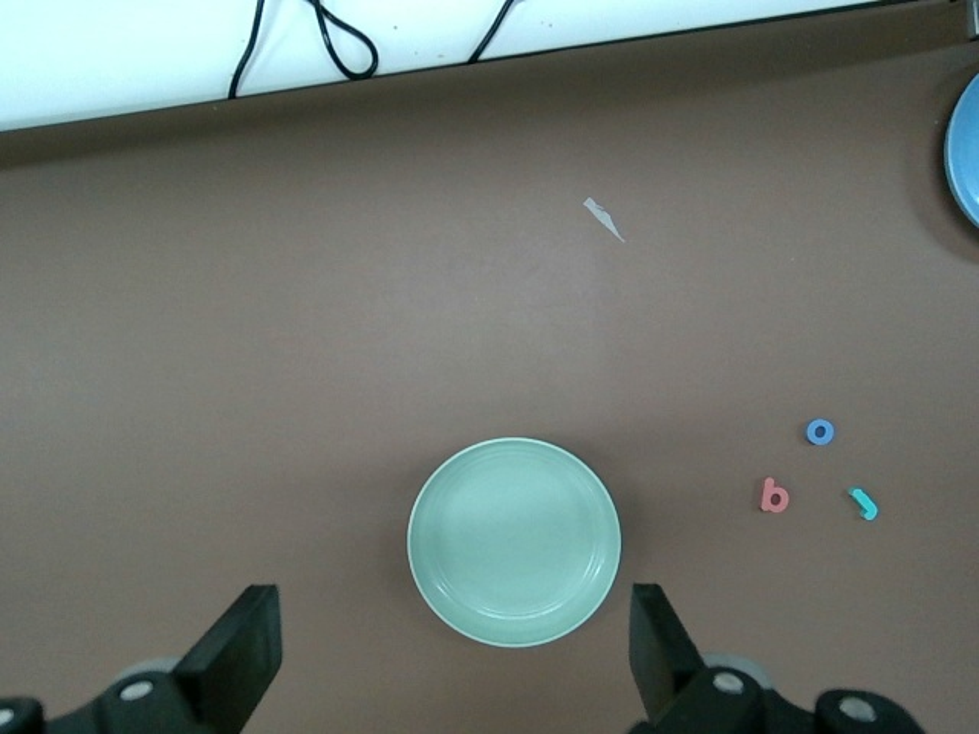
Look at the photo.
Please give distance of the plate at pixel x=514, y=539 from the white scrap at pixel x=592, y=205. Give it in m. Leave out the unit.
0.328
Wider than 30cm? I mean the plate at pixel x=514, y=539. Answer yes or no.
No.
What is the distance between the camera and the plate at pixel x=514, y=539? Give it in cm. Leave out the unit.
56.9
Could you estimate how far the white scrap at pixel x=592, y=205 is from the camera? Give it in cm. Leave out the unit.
56.5
